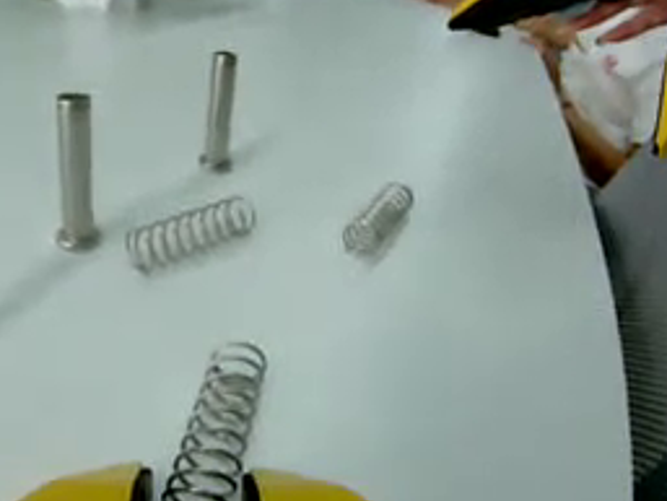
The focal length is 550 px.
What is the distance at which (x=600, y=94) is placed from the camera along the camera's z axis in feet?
3.307

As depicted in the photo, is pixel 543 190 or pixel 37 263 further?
pixel 543 190

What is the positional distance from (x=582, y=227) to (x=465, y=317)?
5.70 inches

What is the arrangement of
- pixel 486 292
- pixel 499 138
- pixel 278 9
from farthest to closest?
pixel 278 9, pixel 499 138, pixel 486 292

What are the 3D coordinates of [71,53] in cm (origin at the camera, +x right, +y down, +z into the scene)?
(-21.8, -17.2, 41.2)

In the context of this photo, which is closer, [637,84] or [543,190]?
[543,190]

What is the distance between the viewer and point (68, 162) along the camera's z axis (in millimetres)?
168

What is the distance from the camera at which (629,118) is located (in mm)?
953

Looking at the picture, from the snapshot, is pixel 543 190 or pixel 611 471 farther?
pixel 543 190

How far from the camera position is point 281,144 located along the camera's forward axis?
307 mm

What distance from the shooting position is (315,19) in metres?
0.731

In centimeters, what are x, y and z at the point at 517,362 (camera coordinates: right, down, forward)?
(6.8, 3.9, 18.9)

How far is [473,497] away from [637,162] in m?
0.277

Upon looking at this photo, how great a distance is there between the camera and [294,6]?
816 mm

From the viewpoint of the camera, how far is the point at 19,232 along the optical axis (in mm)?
187

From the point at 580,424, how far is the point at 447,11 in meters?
1.205

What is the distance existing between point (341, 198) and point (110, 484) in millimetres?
194

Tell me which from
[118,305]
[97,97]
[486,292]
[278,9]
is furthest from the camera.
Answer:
[278,9]

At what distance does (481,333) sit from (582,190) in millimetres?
210

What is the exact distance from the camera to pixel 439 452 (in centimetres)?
14.7

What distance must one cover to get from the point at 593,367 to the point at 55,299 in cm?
19.8

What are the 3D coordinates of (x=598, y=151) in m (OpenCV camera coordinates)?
(0.502, -0.171, 0.928)

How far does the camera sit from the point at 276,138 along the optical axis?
1.033ft
